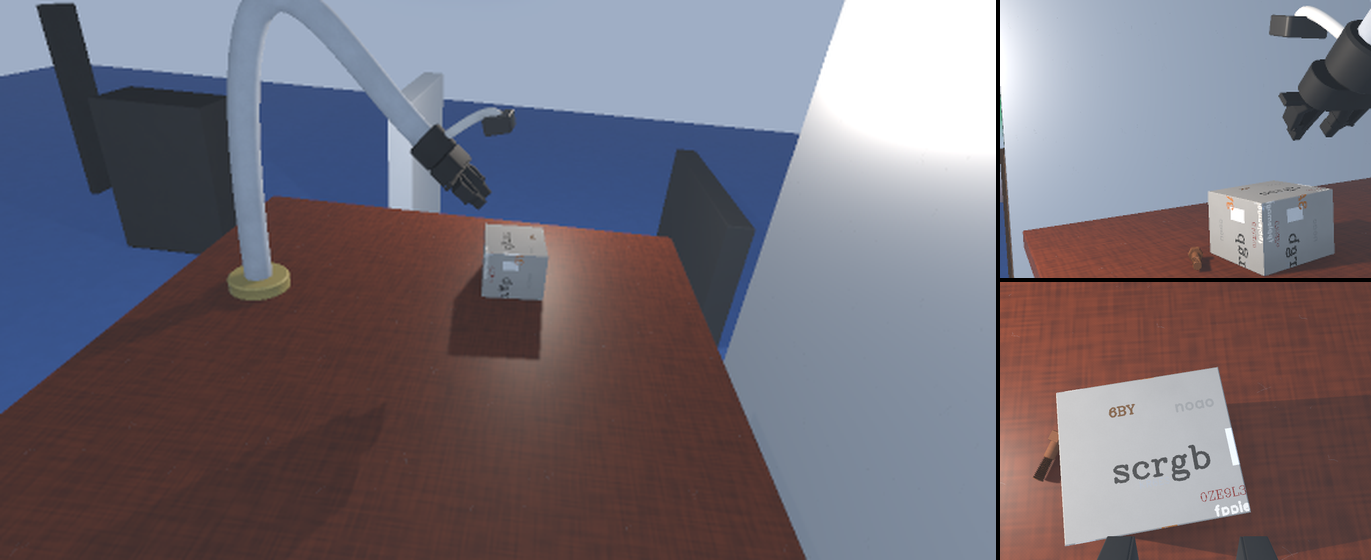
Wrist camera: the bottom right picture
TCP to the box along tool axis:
3.2 in
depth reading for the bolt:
9.7 in
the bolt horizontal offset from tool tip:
left 4.8 in
